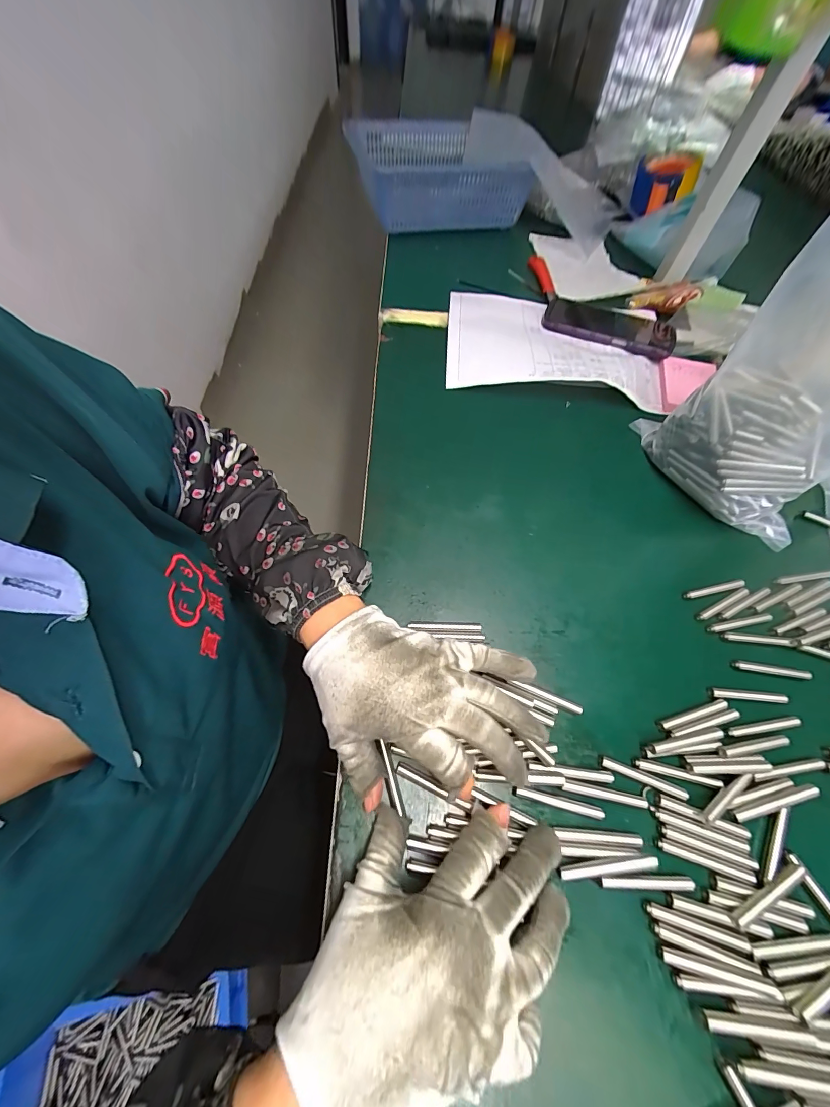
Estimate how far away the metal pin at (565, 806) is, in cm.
25.3
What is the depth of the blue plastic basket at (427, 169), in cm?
68.2
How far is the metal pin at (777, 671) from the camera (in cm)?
30.5
